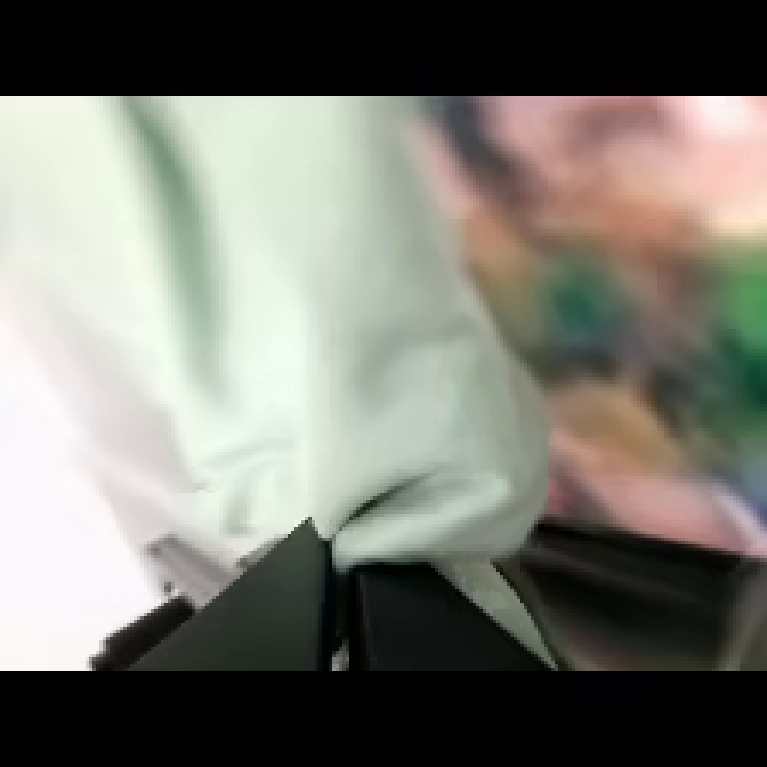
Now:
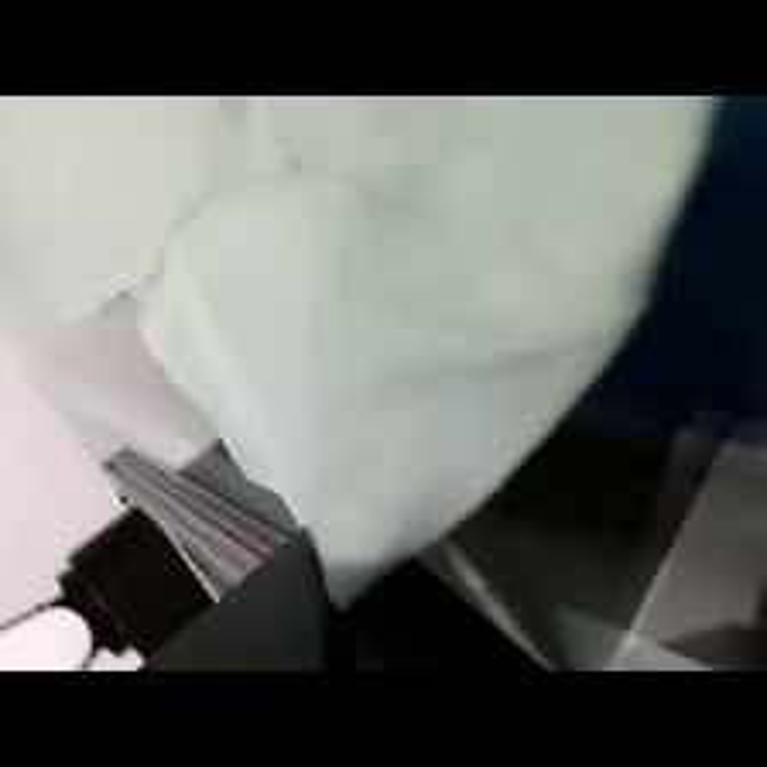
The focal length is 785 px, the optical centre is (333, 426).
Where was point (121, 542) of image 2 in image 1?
[161, 634]
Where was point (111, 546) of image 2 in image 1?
[149, 636]
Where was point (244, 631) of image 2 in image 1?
on the gripper
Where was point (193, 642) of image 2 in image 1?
on the gripper
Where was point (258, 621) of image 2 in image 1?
on the gripper
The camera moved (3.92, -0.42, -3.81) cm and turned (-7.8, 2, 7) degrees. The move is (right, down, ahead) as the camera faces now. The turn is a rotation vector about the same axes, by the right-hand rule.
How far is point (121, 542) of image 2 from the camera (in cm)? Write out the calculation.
In image 1: (161, 634)
Lens distortion: small
With the camera's turn undone = (161, 634) rotated by (7.8, -2, -7) degrees = (157, 545)
Disparity in x = 157 - 121 = 36 px
Pixels from centre = 157 - 333 = -176 px
Depth = (focal length * move right - pixels from centre * move ahead) / disparity = (785 * 3.92 - (-176) * (-3.81)) / 36 = (3077.2 - 670.56) / 36 = 2406.64 / 36 = 66.9 cm
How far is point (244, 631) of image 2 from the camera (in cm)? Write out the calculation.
In image 1: it moves with the camera, so can't triangulate
Depth ~ 13.1 cm
